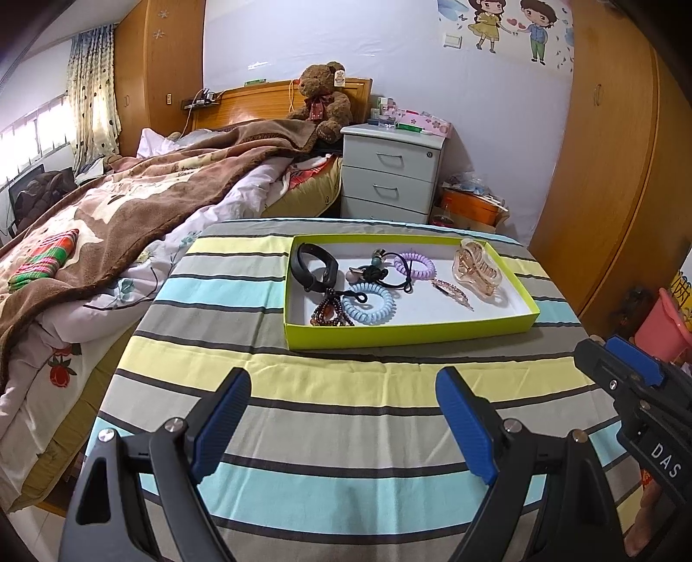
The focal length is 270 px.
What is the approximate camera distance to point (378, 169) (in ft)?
3.186

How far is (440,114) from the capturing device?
107.5cm

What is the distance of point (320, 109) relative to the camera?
99.2cm

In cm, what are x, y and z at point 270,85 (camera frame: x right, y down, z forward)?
(-45.3, -134.1, 123.9)

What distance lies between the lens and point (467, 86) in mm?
923

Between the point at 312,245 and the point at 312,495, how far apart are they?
0.254 meters

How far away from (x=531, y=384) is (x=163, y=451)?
11.51 inches

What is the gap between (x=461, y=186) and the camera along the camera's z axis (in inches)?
46.19

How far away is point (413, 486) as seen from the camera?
0.150 meters

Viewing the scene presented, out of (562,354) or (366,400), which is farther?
(562,354)

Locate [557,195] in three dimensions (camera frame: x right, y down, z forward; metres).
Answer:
(1.031, -0.489, 0.892)

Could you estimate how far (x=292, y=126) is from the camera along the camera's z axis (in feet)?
3.297

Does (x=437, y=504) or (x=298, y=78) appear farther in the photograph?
(x=298, y=78)

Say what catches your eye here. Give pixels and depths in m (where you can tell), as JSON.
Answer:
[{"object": "black band", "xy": [309, 268]}, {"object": "brown blanket", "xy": [130, 216], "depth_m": 0.519}, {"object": "purple coil tie", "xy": [415, 264]}, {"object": "beaded bracelet", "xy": [329, 309]}, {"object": "blue coil tie", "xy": [370, 303]}, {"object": "lime-green tray", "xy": [407, 335], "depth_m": 0.233}]

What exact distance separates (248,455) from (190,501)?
0.484 feet

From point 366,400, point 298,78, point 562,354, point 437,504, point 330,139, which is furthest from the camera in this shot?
point 298,78

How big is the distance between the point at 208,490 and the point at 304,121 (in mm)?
1324

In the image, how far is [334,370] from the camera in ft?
0.735
